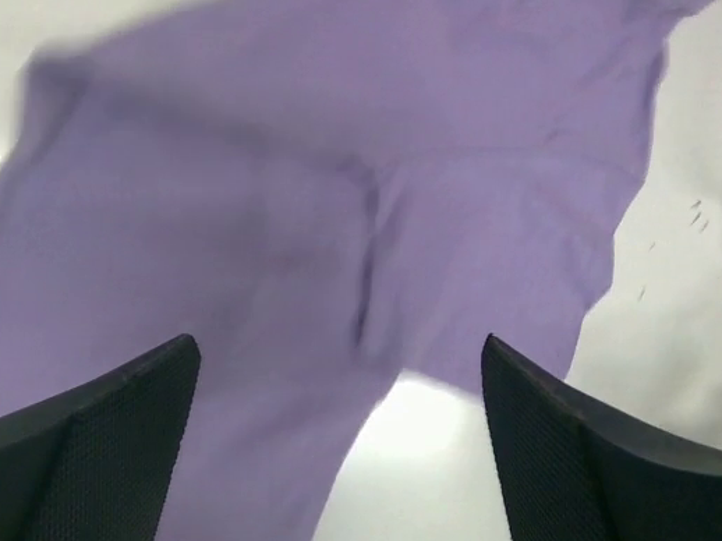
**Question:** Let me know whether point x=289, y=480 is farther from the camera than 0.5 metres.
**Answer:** no

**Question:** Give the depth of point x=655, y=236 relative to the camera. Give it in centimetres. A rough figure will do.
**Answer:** 41 centimetres

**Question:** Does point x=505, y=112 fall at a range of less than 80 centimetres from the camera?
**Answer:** yes

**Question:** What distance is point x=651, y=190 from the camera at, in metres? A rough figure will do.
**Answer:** 0.40 metres

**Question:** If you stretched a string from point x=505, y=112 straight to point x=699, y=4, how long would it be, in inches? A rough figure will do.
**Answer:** 8 inches

